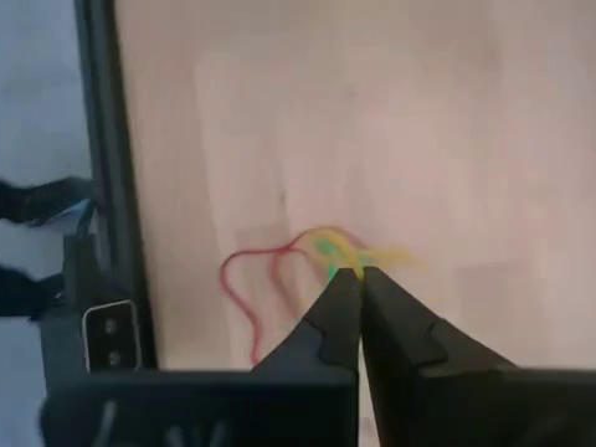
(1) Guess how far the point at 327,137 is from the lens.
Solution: 9.5in
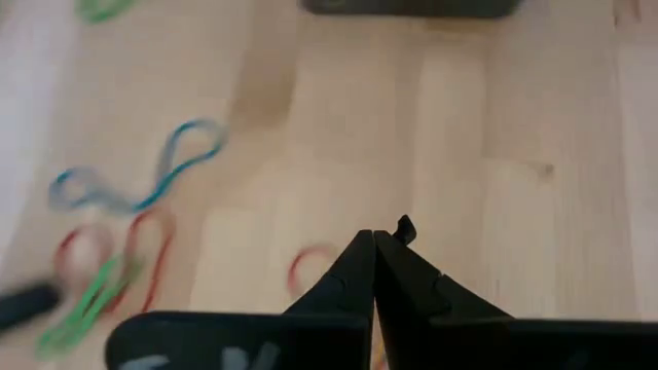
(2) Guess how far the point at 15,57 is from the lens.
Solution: 10.6in
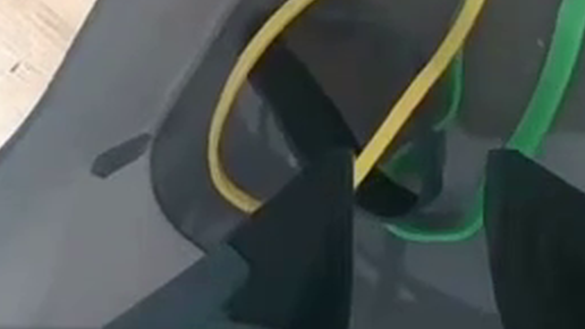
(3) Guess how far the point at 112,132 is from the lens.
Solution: 6.9in
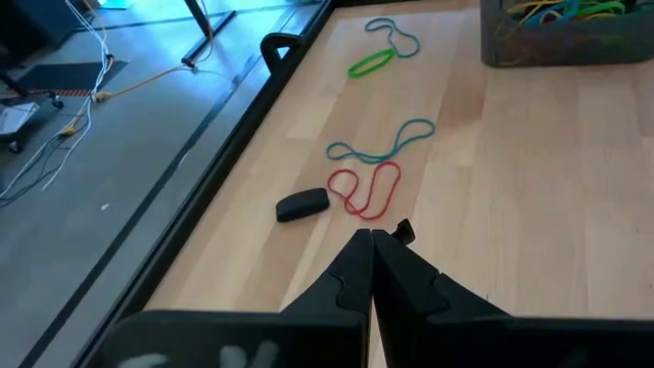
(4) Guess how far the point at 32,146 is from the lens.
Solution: 100.1in
